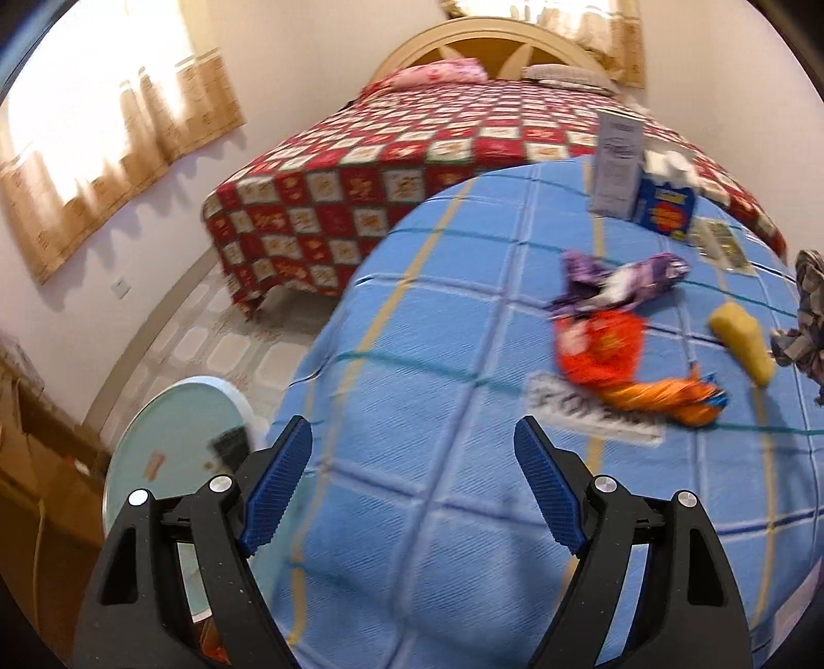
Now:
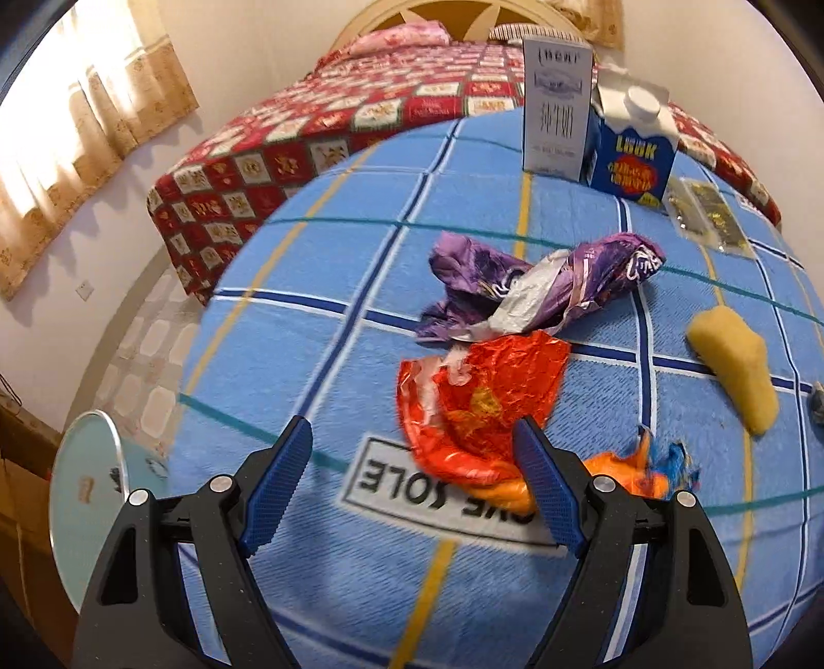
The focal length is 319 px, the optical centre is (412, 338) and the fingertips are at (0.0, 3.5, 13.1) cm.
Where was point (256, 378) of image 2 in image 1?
[434, 338]
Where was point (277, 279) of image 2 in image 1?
[431, 270]
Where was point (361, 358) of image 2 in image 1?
[516, 326]
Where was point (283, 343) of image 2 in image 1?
[450, 314]
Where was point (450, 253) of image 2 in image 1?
[573, 260]
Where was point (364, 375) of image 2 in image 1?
[521, 336]
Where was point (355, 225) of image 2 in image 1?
[478, 238]
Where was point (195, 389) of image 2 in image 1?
[373, 346]
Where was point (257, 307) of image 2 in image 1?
[417, 290]
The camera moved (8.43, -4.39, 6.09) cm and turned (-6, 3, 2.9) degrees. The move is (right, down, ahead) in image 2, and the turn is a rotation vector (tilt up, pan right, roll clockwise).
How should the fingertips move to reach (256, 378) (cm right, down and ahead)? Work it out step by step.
In image 1: (434, 338)
Lens distortion: too large to triangulate
Depth by eye ≈ 14.9 cm
Right of the camera ≈ -8.0 cm
Down from the camera ≈ 2.0 cm
Offset = (right, down, depth) - fingertips = (-8.0, 2.0, 14.9) - (0.0, 3.5, 13.1) = (-8.0, -1.5, 1.8) cm
Would the fingertips close on that exact spot? no
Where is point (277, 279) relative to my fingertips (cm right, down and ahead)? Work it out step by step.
In image 1: (431, 270)
Lens distortion: too large to triangulate
Depth by eye ≈ 18.9 cm
Right of the camera ≈ -8.6 cm
Down from the camera ≈ -3.8 cm
Offset = (right, down, depth) - fingertips = (-8.6, -3.8, 18.9) - (0.0, 3.5, 13.1) = (-8.6, -7.3, 5.8) cm
Would the fingertips close on that exact spot? no
